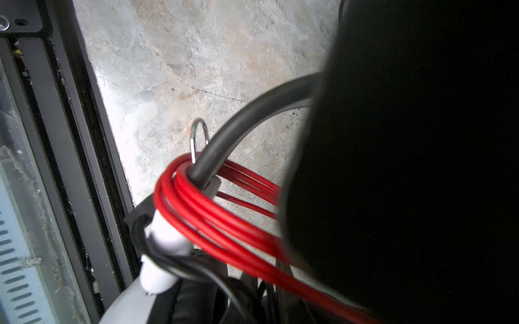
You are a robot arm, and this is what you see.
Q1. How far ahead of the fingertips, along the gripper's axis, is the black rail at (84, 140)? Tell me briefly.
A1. Around 159mm to go.

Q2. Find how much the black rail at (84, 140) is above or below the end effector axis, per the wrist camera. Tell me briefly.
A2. 2mm up.

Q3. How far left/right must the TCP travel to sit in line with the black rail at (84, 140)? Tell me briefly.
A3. Maybe 231mm left.

